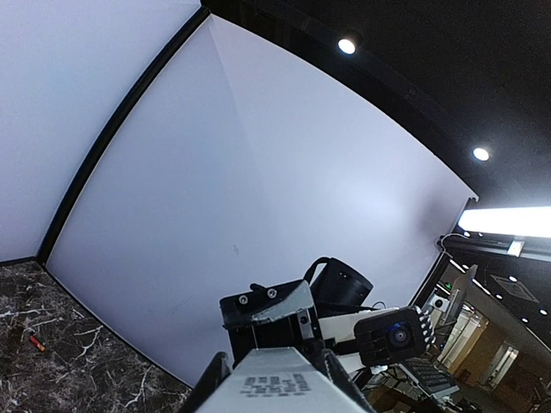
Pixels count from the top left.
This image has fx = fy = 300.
Where along the depth axis is the point at (83, 196), counting from the camera in meters?
0.775
Determine the additional camera distance of the point at (498, 339) over the point at (291, 326). (in meters)
4.185
Camera-to-point at (169, 287) range in meters?
0.765
How much distance separates the camera from the point at (83, 20) in meters?
0.445
Tell me the distance between the point at (362, 287) and the point at (169, 287). (in meters)
0.627
Which of the point at (309, 46) and the point at (362, 287) is at the front, depth-wise?
point at (362, 287)
